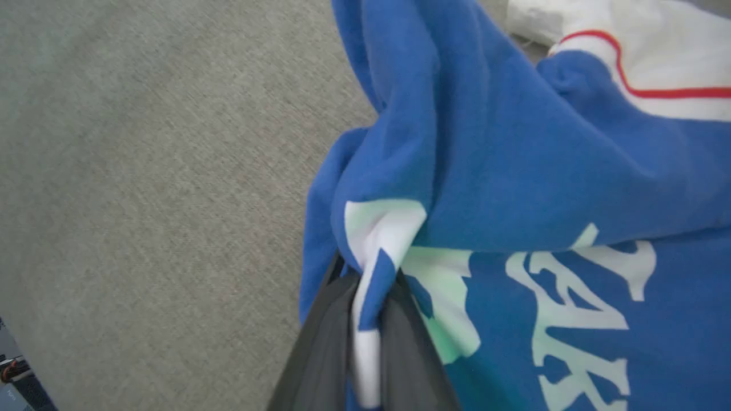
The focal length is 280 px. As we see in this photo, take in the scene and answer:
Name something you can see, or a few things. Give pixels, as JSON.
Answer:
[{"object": "garment", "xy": [514, 170]}]

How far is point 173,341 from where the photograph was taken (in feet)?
0.40

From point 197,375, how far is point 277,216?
75mm

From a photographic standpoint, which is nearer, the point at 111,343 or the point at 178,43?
the point at 111,343

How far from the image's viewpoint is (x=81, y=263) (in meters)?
0.13

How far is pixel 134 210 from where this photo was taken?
0.433 ft

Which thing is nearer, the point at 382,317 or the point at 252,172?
the point at 382,317

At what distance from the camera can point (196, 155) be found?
13.2 cm

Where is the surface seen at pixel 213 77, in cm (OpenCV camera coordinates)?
(-7.4, -6.2, 13.9)

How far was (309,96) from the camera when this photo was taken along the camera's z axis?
13.4 centimetres

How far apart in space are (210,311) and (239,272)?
21 mm

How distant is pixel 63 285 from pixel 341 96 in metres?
0.16

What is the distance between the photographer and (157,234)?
0.13m

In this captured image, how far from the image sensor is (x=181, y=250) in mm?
126

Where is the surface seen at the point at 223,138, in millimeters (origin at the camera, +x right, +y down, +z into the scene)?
(-65, -30, 132)

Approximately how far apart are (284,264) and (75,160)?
12.7 centimetres

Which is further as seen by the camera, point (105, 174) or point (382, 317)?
point (105, 174)

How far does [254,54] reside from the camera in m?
0.14
